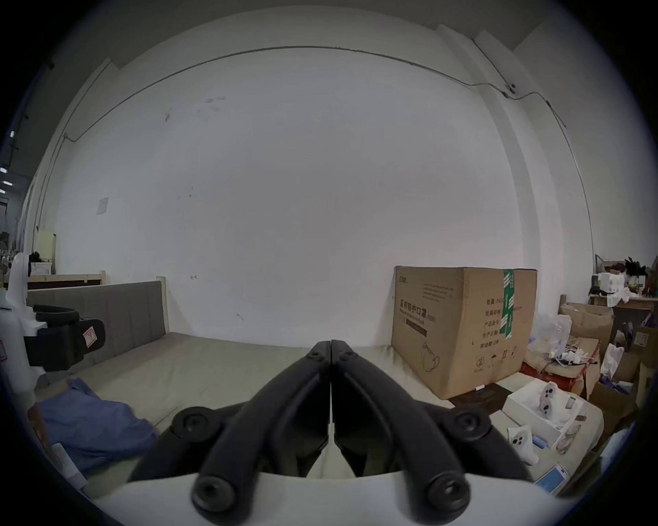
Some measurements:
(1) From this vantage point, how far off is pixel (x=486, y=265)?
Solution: ~116.1 centimeters.
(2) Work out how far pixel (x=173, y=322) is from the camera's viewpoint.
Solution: ~102.4 centimeters.
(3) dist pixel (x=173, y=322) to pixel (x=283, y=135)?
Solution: ~148.2 centimeters.
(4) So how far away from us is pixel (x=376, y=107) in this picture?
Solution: ~112.0 centimeters.
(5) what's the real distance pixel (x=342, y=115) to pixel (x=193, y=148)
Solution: ~110.8 centimeters.
